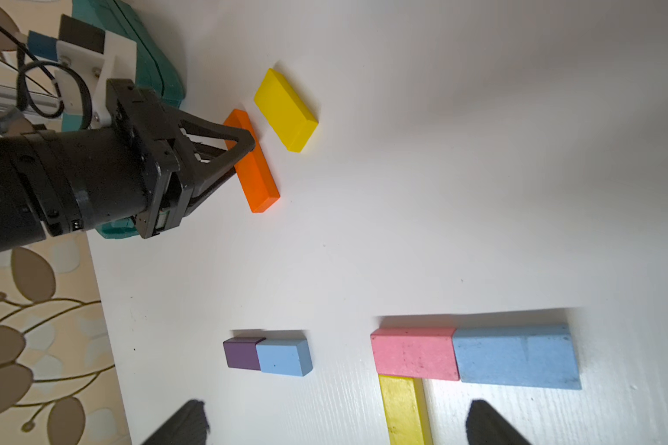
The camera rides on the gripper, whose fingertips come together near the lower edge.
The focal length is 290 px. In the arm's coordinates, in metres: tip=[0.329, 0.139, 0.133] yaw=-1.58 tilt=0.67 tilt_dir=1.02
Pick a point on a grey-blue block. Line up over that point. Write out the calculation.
Grey-blue block: pixel (517, 356)
Going straight down, the gripper lands at: (437, 314)
Error right in the image ≈ 0.048 m
Error up in the image ≈ -0.009 m
Image right, in the arm's axes = (cos(yaw), sin(yaw)) = (cos(-1.58), sin(-1.58)) = (-0.009, -1.000)
Image up, in the arm's axes = (-sin(yaw), cos(yaw)) = (1.000, -0.009)
Move = error right × image right + error up × image up = 0.048 × (-0.009, -1.000) + (-0.009) × (1.000, -0.009) = (-0.009, -0.048) m
Goal = tip + move = (0.329, 0.139) + (-0.009, -0.048) = (0.320, 0.091) m
Distance to move = √((-0.009)² + (-0.048)²) = 0.049 m
Lined up before moving (within 0.02 m)? 0.049 ≥ 0.02, so no
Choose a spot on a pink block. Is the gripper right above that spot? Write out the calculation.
Pink block: pixel (413, 352)
Going straight down, the gripper lands at: (437, 314)
Error right in the image ≈ -0.011 m
Error up in the image ≈ -0.023 m
Image right, in the arm's axes = (cos(yaw), sin(yaw)) = (cos(-1.58), sin(-1.58)) = (-0.009, -1.000)
Image up, in the arm's axes = (-sin(yaw), cos(yaw)) = (1.000, -0.009)
Move = error right × image right + error up × image up = -0.011 × (-0.009, -1.000) + (-0.023) × (1.000, -0.009) = (-0.023, 0.011) m
Goal = tip + move = (0.329, 0.139) + (-0.023, 0.011) = (0.306, 0.150) m
Distance to move = √((-0.023)² + 0.011²) = 0.025 m
Lined up (within 0.02 m)? 0.025 ≥ 0.02, so no
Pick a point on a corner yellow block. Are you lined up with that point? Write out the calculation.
Corner yellow block: pixel (286, 112)
Going straight down, the gripper lands at: (437, 314)
Error right in the image ≈ -0.121 m
Error up in the image ≈ 0.139 m
Image right, in the arm's axes = (cos(yaw), sin(yaw)) = (cos(-1.58), sin(-1.58)) = (-0.009, -1.000)
Image up, in the arm's axes = (-sin(yaw), cos(yaw)) = (1.000, -0.009)
Move = error right × image right + error up × image up = -0.121 × (-0.009, -1.000) + 0.139 × (1.000, -0.009) = (0.140, 0.120) m
Goal = tip + move = (0.329, 0.139) + (0.140, 0.120) = (0.469, 0.259) m
Distance to move = √(0.140² + 0.120²) = 0.184 m
Lined up (within 0.02 m)? 0.184 ≥ 0.02, so no
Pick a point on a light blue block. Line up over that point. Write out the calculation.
Light blue block: pixel (283, 354)
Going straight down, the gripper lands at: (437, 314)
Error right in the image ≈ -0.132 m
Error up in the image ≈ -0.058 m
Image right, in the arm's axes = (cos(yaw), sin(yaw)) = (cos(-1.58), sin(-1.58)) = (-0.009, -1.000)
Image up, in the arm's axes = (-sin(yaw), cos(yaw)) = (1.000, -0.009)
Move = error right × image right + error up × image up = -0.132 × (-0.009, -1.000) + (-0.058) × (1.000, -0.009) = (-0.057, 0.133) m
Goal = tip + move = (0.329, 0.139) + (-0.057, 0.133) = (0.272, 0.272) m
Distance to move = √((-0.057)² + 0.133²) = 0.145 m
Lined up before moving (within 0.02 m)? 0.145 ≥ 0.02, so no
